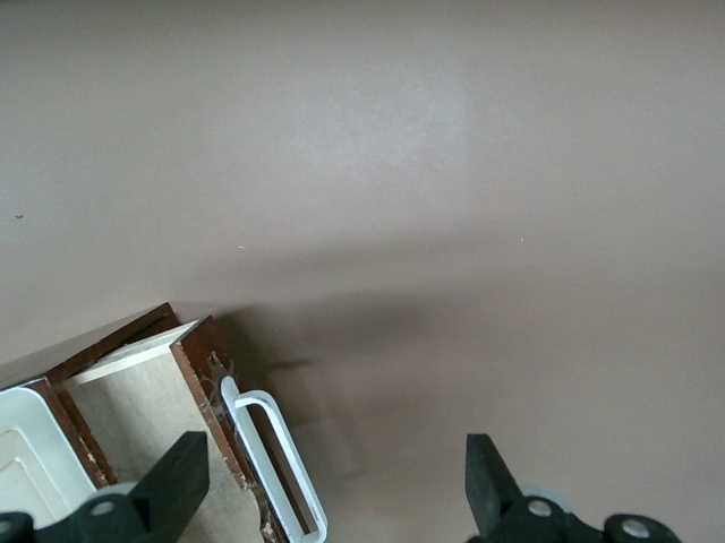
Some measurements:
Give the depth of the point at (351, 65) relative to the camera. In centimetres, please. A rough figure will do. 47 cm
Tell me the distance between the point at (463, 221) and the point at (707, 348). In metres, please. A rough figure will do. 0.35 m
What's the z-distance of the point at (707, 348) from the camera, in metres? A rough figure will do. 0.54 m
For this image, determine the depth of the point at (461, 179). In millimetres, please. 497 mm
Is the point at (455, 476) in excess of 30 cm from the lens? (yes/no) Yes
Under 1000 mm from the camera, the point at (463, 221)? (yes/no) Yes
